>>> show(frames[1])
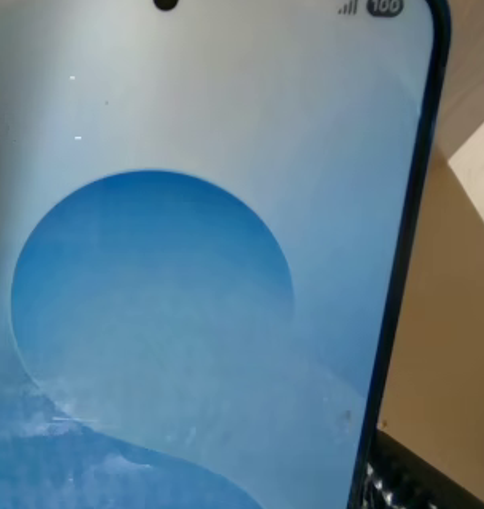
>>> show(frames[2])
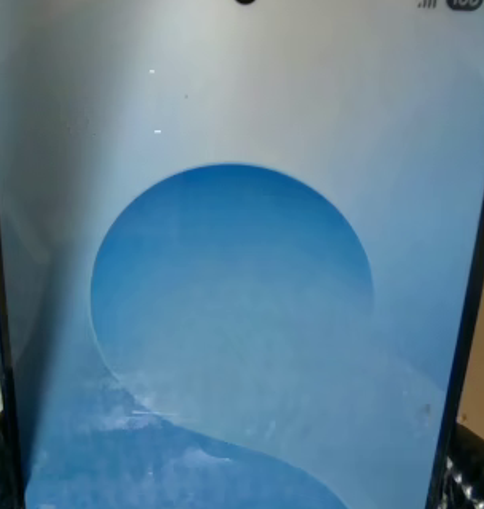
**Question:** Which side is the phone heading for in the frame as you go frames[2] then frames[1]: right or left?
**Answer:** Left.

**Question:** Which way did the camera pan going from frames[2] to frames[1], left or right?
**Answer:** Right.

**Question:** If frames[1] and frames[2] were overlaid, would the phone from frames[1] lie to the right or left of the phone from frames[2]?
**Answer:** Left.

